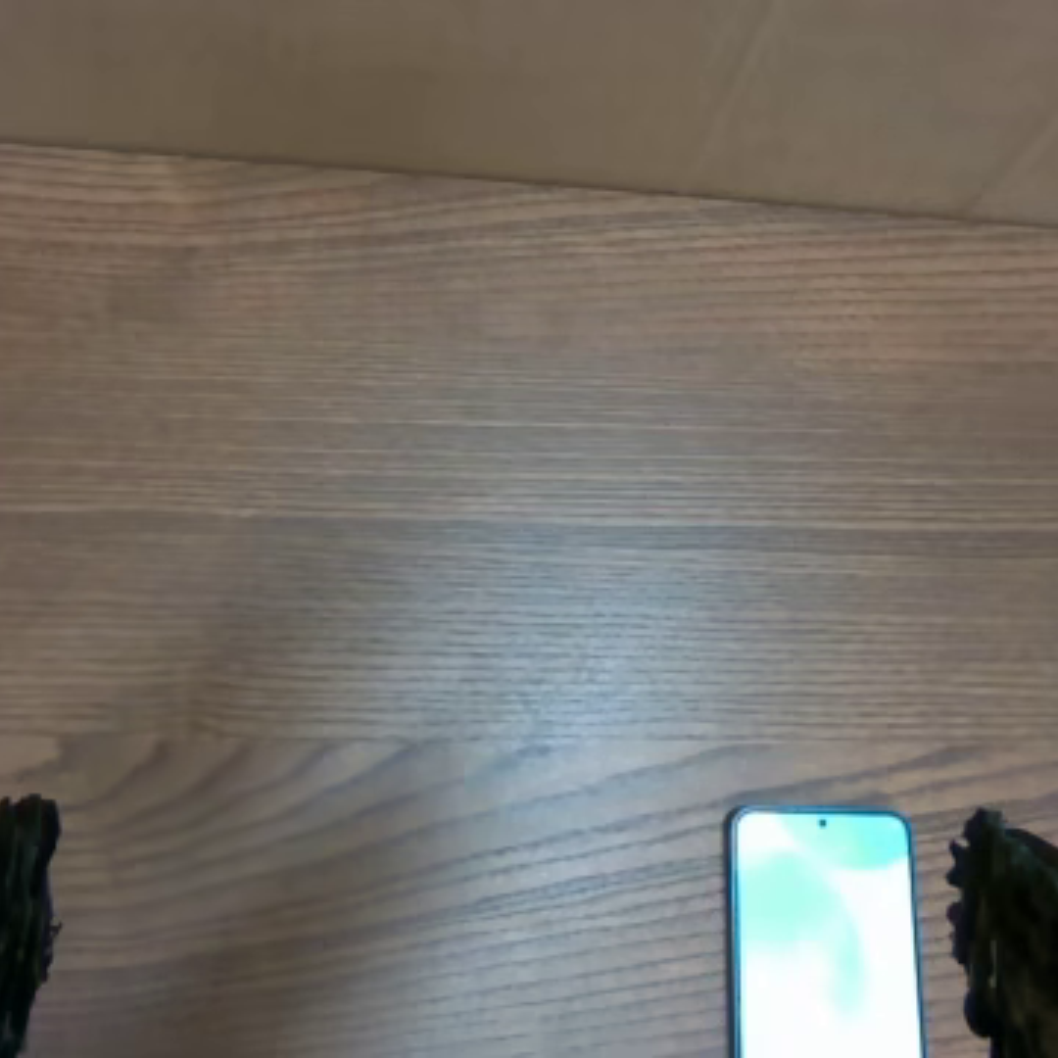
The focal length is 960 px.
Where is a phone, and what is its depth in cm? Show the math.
Pixel: (821, 862)
Endpoints: (732, 935), (915, 930)
Span in pixels = √((915 − 732)² + (935 − 930)²) = 183 px
Physical span ≈ 7.4 cm
Distance from the camera = focal length × physical span ÷ span in pixels = 960 × 7.4 ÷ 183 = 38.8 cm
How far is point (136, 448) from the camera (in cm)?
39.3
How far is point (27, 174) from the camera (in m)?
0.42
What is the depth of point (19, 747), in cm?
35.8
